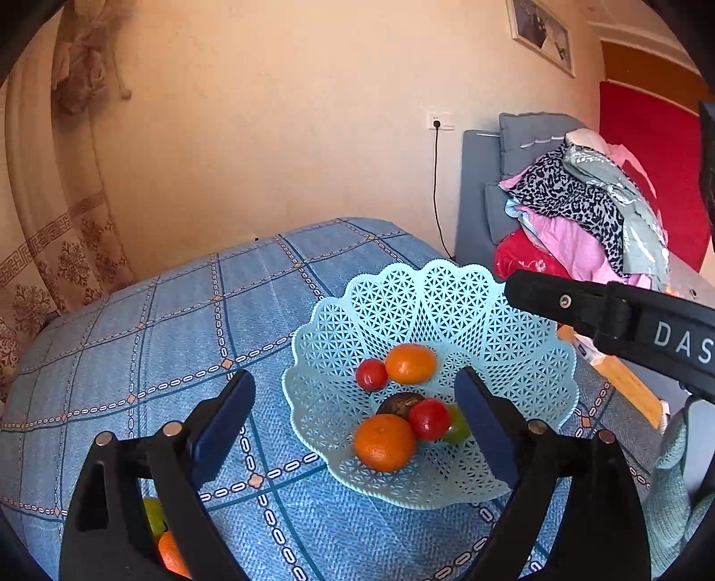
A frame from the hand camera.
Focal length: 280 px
**Question:** Need depth of the green fruit at column 458, row 429 from the camera.
**Answer:** 162 millimeters

**Question:** Report the depth value at the dark fruit.
**Answer:** 187 millimeters

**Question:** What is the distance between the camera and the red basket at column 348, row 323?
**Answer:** The camera can't see the red basket from here.

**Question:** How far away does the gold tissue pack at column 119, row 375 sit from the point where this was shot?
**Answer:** There isn't a gold tissue pack in this view.

**Question:** Straight-line distance, the spot at pixel column 254, row 96 to the spot at pixel column 320, row 523?
**Answer:** 1170 millimeters

**Question:** Can you tell how far the pale blue lattice basket at column 527, row 353 is from the camera?
**Answer:** 197 millimeters

**Question:** Find the depth of the spot at pixel column 466, row 323.
**Answer:** 251 millimeters

